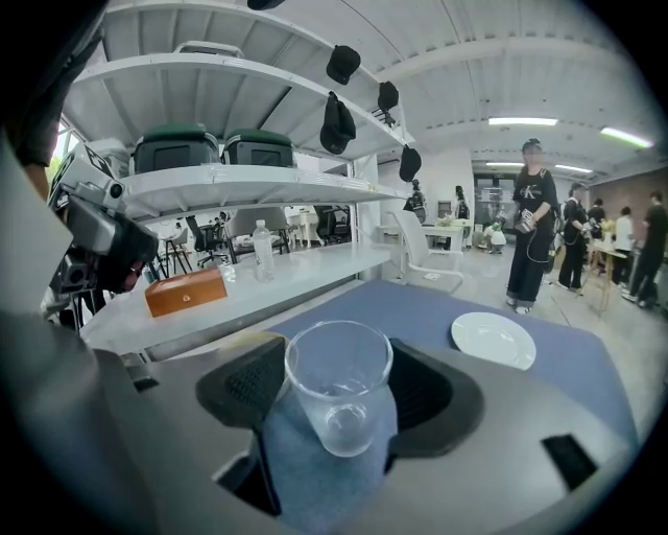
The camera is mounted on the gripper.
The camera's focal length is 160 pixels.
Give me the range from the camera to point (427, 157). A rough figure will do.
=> around 361 cm
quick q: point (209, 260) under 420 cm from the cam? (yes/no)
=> yes
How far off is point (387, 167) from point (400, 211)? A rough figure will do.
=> around 452 cm
